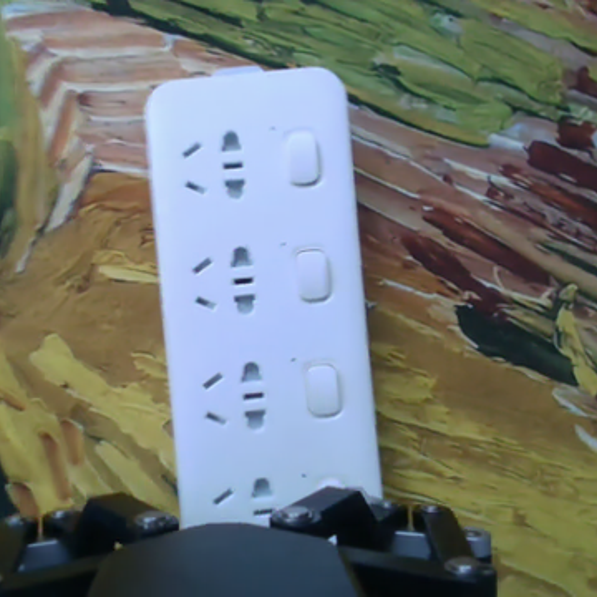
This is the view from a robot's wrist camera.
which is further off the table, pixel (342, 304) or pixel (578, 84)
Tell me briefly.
It's pixel (342, 304).

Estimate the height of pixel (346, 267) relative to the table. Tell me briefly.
Its height is 0.028 metres.

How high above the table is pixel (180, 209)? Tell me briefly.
It's 0.028 metres up.

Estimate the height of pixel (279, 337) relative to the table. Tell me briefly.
It's 0.029 metres up.

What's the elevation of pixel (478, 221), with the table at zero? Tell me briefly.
It's 0.000 metres up.

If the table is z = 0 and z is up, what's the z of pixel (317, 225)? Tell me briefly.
Its height is 0.028 metres.

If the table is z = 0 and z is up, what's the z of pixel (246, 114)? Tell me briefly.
Its height is 0.029 metres.

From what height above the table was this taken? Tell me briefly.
It's 0.293 metres up.

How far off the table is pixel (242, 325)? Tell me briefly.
Its height is 0.029 metres.

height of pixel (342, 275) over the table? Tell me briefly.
It's 0.028 metres up.

